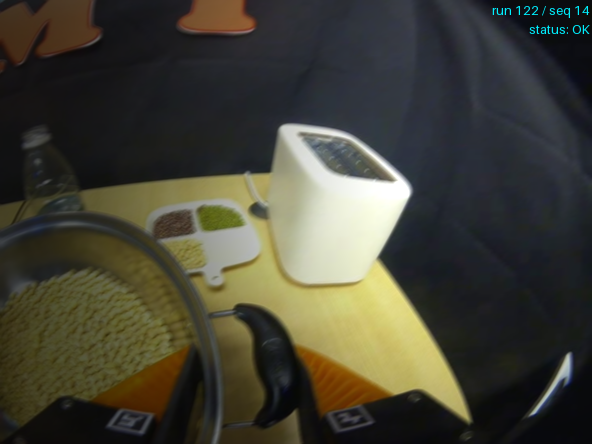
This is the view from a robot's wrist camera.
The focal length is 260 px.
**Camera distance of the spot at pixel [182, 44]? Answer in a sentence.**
As far as I can tell, the spot at pixel [182, 44] is 37.7 cm from the camera.

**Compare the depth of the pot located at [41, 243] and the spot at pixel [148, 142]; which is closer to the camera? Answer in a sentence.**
Comparing the pot located at [41, 243] and the spot at pixel [148, 142], the smaller distance from the camera belongs to the pot located at [41, 243].

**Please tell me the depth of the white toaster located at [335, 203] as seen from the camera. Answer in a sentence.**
The camera's distance to the white toaster located at [335, 203] comes out to 25.0 cm.

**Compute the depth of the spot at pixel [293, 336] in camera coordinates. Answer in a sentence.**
Along the camera's viewing axis, the spot at pixel [293, 336] is 25.7 cm out.

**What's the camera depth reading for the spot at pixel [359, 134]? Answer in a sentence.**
Relative to the camera, the spot at pixel [359, 134] sits at a depth of 71.3 cm.

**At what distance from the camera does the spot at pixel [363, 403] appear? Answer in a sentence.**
The distance from the camera to the spot at pixel [363, 403] is 7.2 cm.

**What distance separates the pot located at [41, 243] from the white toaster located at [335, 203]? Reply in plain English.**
Straight-line distance, the pot located at [41, 243] to the white toaster located at [335, 203]: 28.1 cm.

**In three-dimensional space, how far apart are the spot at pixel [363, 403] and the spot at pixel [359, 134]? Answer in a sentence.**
The Euclidean distance from the spot at pixel [363, 403] to the spot at pixel [359, 134] measures 75.7 cm.

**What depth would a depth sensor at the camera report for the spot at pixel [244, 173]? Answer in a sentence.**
In this image, the depth of the spot at pixel [244, 173] is roughly 65.4 cm.

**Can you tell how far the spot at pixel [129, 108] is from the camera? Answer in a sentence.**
The range from the camera to the spot at pixel [129, 108] is 42.1 cm.

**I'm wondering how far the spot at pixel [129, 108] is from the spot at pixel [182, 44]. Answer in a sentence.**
Measured point to point, the spot at pixel [182, 44] and the spot at pixel [129, 108] are 20.1 cm apart.

